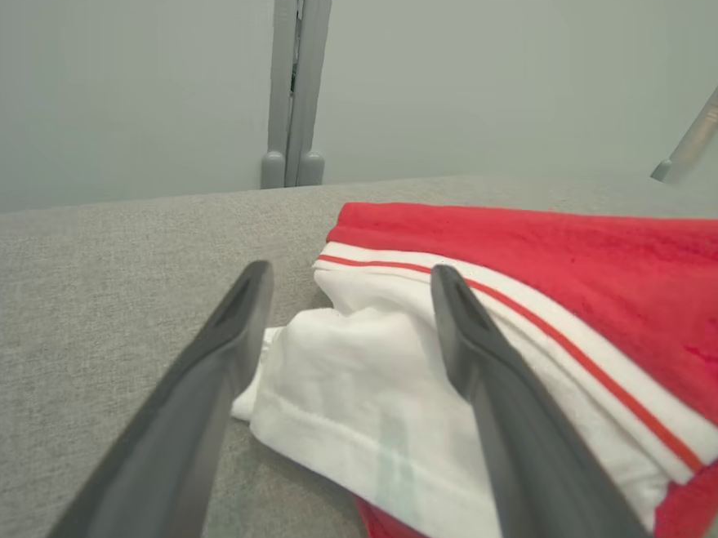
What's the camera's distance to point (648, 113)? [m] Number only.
0.906

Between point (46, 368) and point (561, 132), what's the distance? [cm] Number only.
94.5

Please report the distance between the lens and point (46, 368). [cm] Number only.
15.7

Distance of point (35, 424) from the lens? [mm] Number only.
139

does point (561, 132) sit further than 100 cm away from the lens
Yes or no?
no

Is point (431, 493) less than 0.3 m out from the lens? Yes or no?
yes

